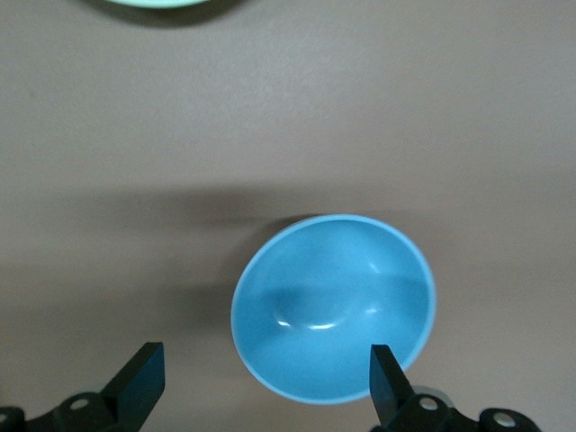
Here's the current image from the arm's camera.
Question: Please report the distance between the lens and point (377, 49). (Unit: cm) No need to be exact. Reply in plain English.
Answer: Point (377, 49) appears at a camera distance of 24 centimetres.

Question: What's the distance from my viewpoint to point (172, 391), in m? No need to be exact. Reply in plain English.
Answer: Looking through the camera, point (172, 391) is about 0.28 metres away.

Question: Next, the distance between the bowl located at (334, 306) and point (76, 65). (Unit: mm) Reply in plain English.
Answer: The segment joining the bowl located at (334, 306) and point (76, 65) has a length of 242 millimetres.

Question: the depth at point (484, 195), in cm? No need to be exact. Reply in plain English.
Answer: Along the camera's viewing axis, point (484, 195) is 27 centimetres out.

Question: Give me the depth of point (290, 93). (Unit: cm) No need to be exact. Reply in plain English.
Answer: In camera coordinates, point (290, 93) has a depth of 24 centimetres.

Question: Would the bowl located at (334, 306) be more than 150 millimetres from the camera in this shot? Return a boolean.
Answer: true

